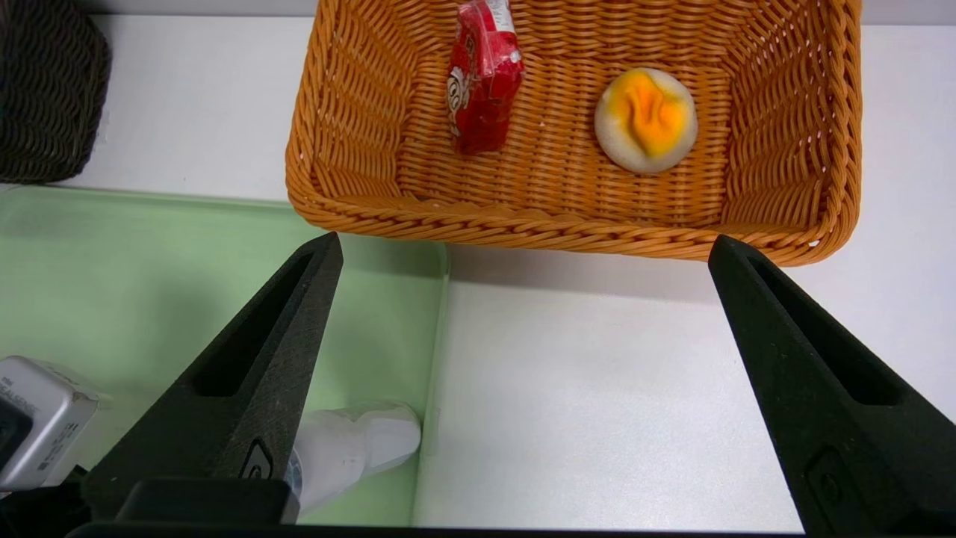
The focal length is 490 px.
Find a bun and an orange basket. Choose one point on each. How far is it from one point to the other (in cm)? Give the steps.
Bun: at (647, 119), depth ≈ 29.0 cm
Orange basket: at (344, 113), depth ≈ 30.2 cm
Offset across the image ≈ 18.5 cm
Depth offset = 30.2 - 29.0 = 1.2 cm
Straight-line distance = √(offset across the image² + depth offset²) = √(18.5² + 1.2²) = 18.5 cm
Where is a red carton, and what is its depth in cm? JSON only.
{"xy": [482, 82], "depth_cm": 25.1}
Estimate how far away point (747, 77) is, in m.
0.310
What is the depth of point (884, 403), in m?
0.071
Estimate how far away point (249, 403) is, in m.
0.073
